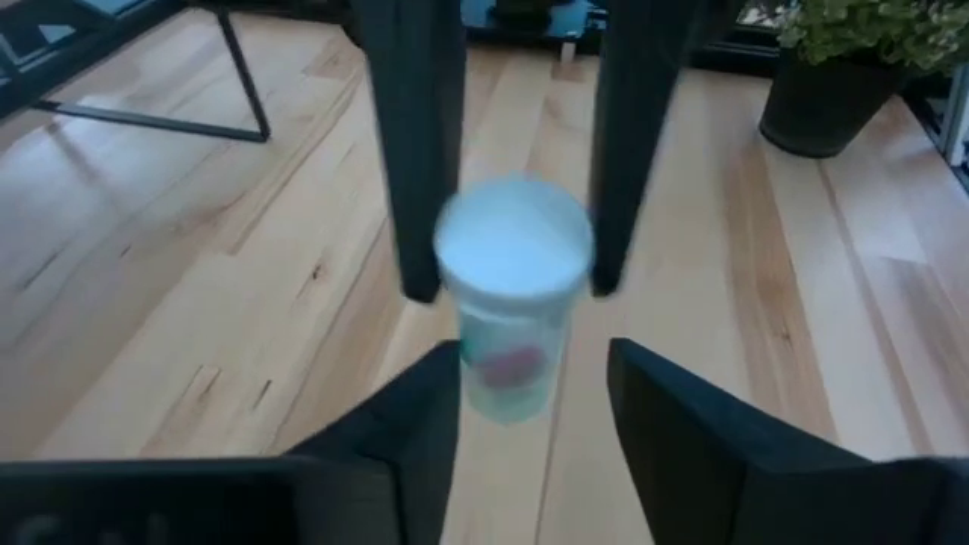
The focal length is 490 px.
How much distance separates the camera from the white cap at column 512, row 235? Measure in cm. roughly 8.0 cm
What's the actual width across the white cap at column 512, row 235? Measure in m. roughly 0.025 m
